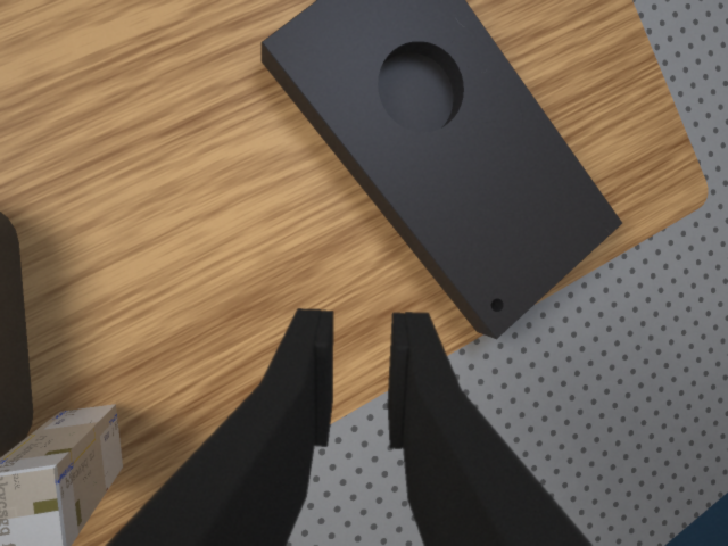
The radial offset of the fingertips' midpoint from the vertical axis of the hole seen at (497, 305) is 9 centimetres.
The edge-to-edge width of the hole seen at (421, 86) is 4 centimetres.
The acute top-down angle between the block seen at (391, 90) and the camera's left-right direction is 50°.
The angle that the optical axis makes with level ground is 79°.
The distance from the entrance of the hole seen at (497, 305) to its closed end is 1 centimetre.
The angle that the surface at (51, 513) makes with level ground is 0°.
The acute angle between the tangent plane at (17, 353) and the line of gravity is 0°.
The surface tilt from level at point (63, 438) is 90°.
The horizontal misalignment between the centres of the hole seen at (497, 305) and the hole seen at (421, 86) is 11 centimetres.
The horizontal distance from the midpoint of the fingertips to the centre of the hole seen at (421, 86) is 11 centimetres.
